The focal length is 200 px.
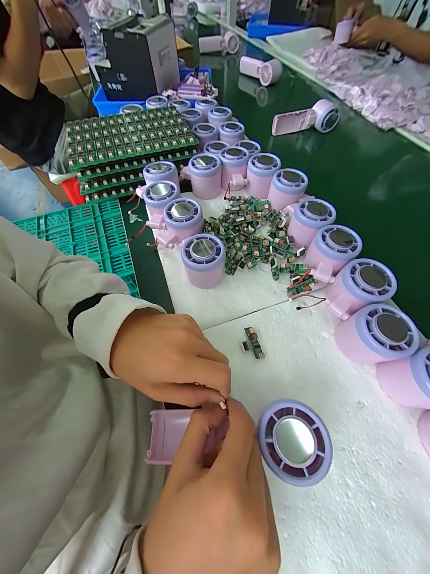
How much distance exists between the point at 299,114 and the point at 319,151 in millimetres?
799

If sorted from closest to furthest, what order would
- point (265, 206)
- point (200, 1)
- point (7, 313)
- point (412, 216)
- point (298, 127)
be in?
point (7, 313), point (265, 206), point (298, 127), point (412, 216), point (200, 1)

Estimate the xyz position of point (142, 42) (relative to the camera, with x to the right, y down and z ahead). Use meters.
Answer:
(-0.156, -0.529, 0.436)

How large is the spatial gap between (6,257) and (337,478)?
1.352 ft

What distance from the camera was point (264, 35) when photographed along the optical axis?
2.921 ft

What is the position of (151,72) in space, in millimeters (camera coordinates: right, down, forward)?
(-152, -516, 485)

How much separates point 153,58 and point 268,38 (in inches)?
30.35

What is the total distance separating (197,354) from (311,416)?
4.20 inches

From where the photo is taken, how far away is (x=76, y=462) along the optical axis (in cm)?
19.5

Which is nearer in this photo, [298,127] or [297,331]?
[297,331]

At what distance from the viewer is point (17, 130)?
0.67 m

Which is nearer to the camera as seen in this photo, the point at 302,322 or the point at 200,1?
the point at 302,322

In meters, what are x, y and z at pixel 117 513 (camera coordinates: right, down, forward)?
(-0.121, 0.280, 0.249)

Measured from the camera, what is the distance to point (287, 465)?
0.507 ft

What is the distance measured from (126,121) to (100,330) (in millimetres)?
415

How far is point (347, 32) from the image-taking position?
748mm

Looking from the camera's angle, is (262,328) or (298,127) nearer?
(262,328)

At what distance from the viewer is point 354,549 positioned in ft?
0.55

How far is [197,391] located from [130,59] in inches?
28.29

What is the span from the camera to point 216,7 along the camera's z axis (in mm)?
1113

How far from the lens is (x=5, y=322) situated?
22.6cm

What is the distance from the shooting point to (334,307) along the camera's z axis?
242 mm

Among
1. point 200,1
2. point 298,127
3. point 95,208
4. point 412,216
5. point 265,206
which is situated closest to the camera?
point 265,206
